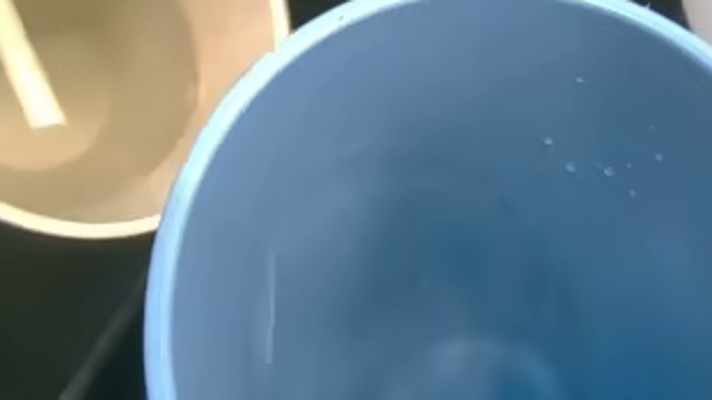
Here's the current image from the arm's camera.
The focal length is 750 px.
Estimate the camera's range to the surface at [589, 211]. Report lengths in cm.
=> 10.6cm.
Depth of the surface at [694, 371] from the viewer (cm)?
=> 9.5cm.
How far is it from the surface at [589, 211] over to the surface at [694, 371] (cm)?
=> 2.7cm.
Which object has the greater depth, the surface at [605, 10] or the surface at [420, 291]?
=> The surface at [420, 291].
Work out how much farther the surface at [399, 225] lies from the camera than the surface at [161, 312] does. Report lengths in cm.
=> 4.5cm.
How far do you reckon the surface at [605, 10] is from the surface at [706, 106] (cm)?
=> 1.6cm.
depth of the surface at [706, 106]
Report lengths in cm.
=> 8.3cm.
